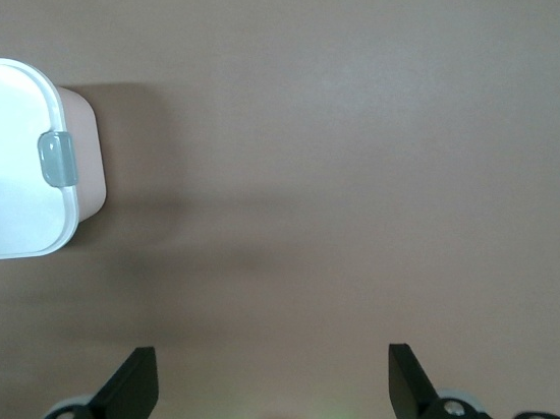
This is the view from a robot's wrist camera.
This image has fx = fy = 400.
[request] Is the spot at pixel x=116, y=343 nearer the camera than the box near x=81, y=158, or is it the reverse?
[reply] The box near x=81, y=158
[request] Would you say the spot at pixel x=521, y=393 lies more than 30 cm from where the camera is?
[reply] Yes
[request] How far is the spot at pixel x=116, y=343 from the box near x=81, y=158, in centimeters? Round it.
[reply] ~34 cm
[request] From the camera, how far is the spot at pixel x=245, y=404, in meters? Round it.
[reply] ~0.71 m
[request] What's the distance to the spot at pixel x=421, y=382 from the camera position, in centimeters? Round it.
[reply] ~12 cm
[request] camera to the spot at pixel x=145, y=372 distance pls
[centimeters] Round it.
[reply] ~14 cm
